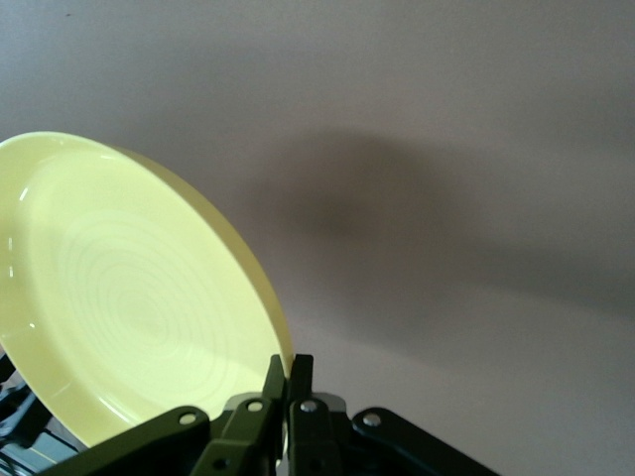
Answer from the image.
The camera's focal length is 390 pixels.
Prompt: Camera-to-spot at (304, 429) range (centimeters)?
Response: That's 10.6 cm.

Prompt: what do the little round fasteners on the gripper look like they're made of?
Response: they look like they're made of shiny metal.

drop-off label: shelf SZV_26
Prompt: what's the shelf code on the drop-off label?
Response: the shelf code is SZV_26.

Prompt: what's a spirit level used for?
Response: it's used to check whether a surface is perfectly horizontal or vertical.

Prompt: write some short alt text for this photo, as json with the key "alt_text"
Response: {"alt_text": "a black gripper pinching the rim of a pale yellow plate in front of a plain grey surface"}

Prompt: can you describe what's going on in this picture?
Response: a black two-jawed gripper is holding a glossy pale yellow dish by its edge. behind it is a plain grey surface with soft, blurry shadows on it. a few dark parts and a bit of something pale peek in at the bottom left corner.

